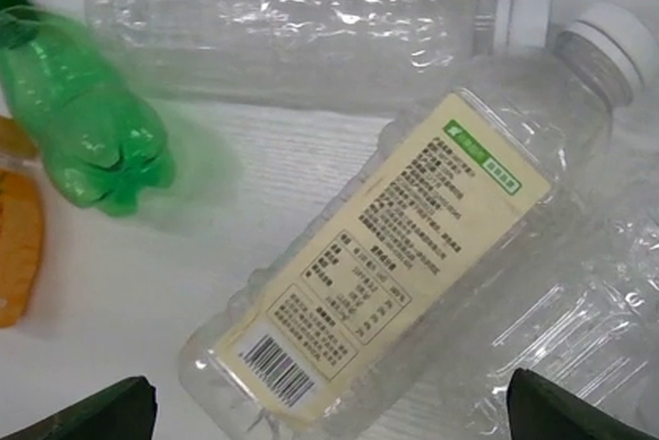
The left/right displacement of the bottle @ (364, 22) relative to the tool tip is 0.012 m to the right.
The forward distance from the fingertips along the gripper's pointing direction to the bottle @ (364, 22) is 0.196 m.
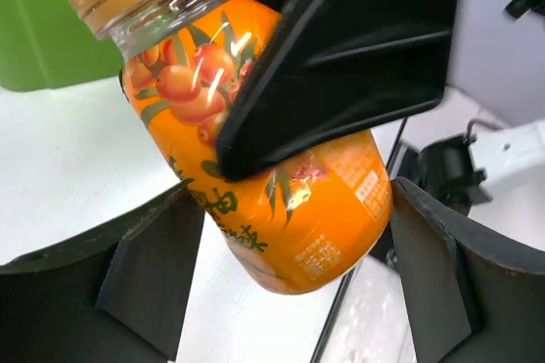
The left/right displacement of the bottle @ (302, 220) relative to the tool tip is 0.003 m to the right.
